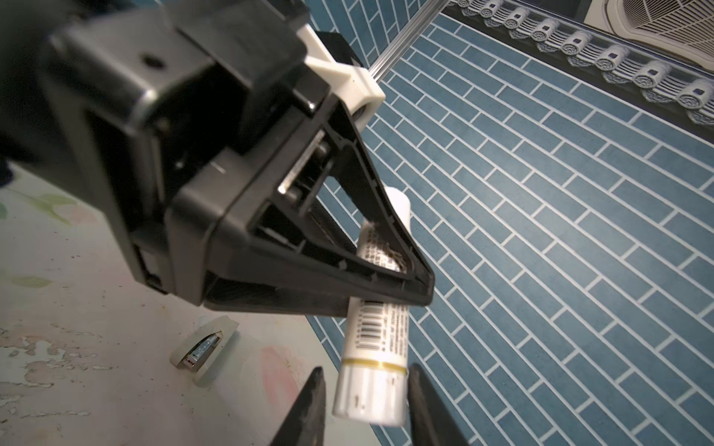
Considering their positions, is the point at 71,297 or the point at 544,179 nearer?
the point at 71,297

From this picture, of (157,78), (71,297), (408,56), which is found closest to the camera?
(157,78)

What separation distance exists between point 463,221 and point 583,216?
223mm

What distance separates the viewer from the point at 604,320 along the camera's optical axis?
460mm

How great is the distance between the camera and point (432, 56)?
721 millimetres

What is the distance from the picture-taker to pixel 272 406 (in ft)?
1.298

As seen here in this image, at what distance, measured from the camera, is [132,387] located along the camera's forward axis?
28.0cm

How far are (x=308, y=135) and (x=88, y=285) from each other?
42.5 cm

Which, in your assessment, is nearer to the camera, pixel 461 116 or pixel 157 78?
pixel 157 78

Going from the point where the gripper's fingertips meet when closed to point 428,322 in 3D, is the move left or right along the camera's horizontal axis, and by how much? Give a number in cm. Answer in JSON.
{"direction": "right", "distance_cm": 15.1}

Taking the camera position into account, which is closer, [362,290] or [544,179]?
[362,290]

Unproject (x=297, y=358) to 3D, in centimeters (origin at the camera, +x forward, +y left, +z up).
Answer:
(52.1, 13.5, -24.2)

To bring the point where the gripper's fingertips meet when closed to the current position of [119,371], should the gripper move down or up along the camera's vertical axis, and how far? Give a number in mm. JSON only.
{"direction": "down", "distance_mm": 93}

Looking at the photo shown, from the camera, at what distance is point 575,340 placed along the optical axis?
0.469 metres

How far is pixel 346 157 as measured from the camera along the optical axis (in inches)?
3.55

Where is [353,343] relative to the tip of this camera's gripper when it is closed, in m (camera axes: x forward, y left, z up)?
(-0.004, 0.002, 0.014)

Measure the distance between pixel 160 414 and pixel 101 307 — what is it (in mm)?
146

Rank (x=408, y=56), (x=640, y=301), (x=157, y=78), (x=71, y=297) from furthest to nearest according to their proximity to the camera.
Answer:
(x=408, y=56) > (x=640, y=301) > (x=71, y=297) > (x=157, y=78)

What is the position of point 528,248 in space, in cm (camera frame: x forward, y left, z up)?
(53.1, -34.8, -2.8)

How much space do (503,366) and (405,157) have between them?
1.659 ft

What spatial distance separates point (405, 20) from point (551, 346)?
0.850 meters

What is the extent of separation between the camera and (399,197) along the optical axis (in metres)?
0.120

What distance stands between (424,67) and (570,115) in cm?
38.4

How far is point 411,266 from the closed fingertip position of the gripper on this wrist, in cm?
4.4

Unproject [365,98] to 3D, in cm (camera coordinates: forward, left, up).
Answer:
(12.8, -0.1, 6.4)

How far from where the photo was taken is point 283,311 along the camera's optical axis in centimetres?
9.6

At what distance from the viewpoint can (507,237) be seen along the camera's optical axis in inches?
21.64
